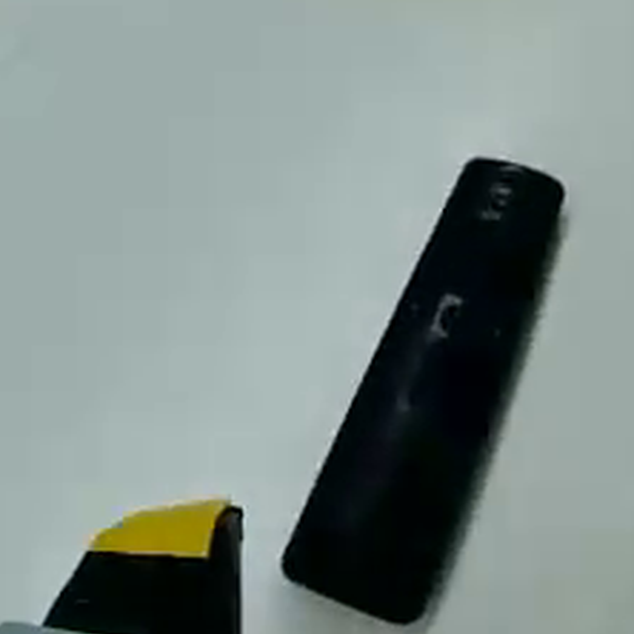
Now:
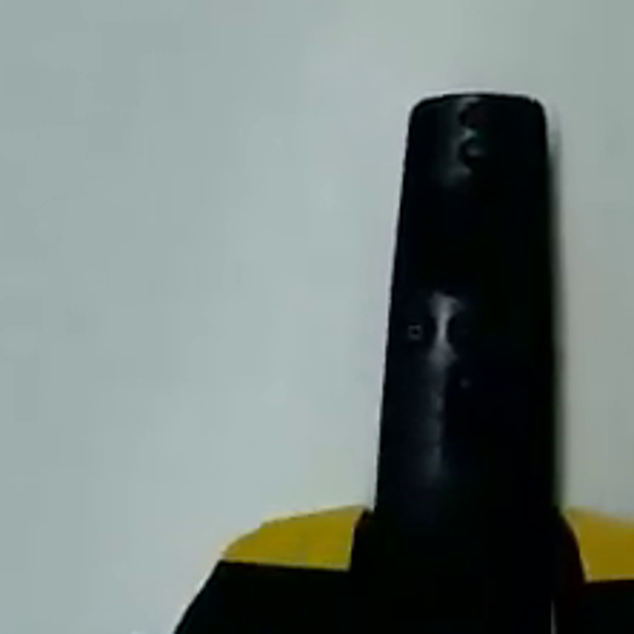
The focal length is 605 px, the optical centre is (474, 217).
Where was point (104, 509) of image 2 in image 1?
[193, 460]
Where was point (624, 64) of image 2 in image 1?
out of view
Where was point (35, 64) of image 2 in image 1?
[189, 63]
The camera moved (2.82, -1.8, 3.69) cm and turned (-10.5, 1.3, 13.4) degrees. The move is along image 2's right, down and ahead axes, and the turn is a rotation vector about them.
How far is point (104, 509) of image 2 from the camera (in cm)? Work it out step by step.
Same point in image 1: (193, 460)
Lens distortion: too large to triangulate
Estimated depth ≈ 12.3 cm
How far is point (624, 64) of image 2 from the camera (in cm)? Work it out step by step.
Same point in image 1: out of view, so can't triangulate
Estimated depth ≈ 18.6 cm
